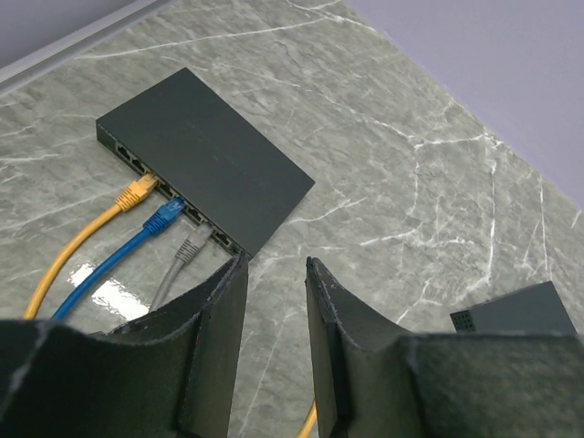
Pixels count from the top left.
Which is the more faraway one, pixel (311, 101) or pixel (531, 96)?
Pixel (531, 96)
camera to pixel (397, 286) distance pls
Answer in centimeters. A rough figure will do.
36 cm
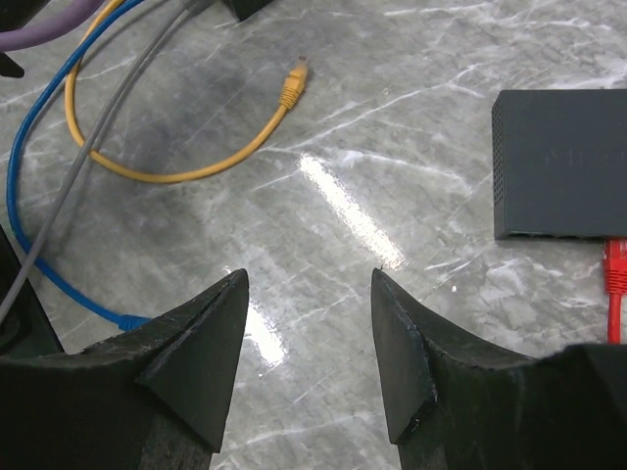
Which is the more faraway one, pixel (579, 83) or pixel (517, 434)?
Pixel (579, 83)
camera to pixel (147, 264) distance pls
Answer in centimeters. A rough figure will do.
30 cm
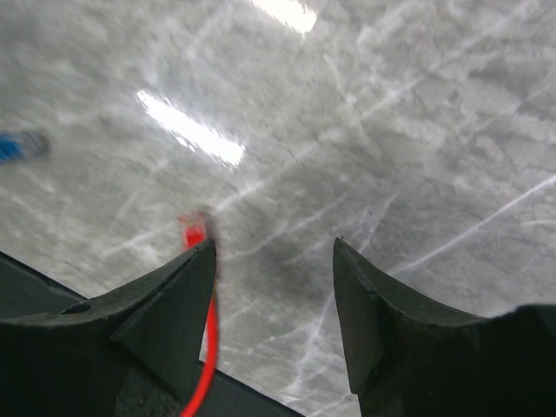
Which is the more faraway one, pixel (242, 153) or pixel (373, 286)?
Pixel (242, 153)
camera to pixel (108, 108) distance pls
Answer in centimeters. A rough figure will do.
17 cm
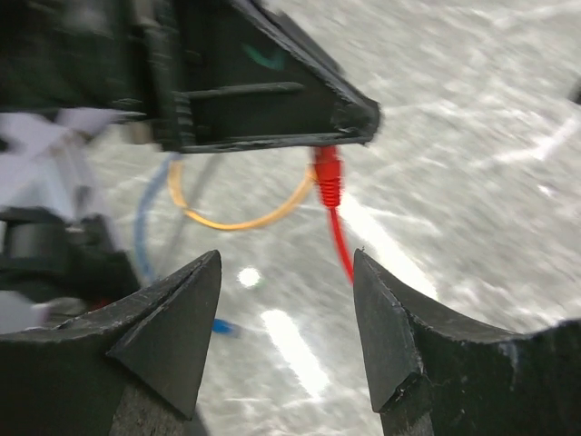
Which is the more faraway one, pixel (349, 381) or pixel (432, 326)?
Pixel (349, 381)
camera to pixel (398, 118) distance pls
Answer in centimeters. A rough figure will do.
43 cm
